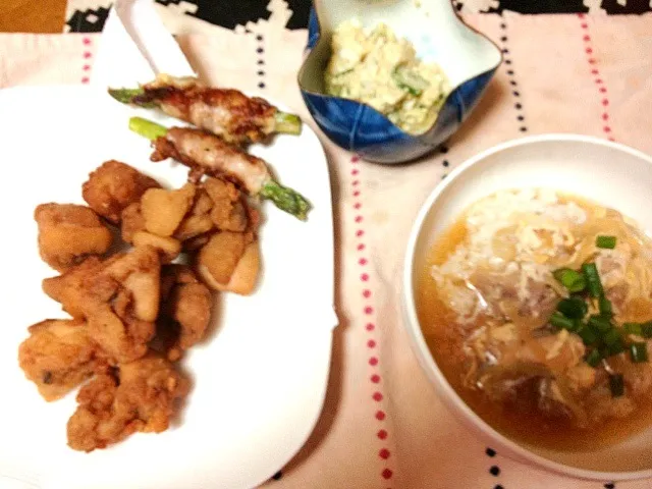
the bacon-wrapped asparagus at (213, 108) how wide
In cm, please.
around 2.1 cm
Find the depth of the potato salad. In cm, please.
around 47.0 cm
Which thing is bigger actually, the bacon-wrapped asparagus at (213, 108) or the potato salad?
the bacon-wrapped asparagus
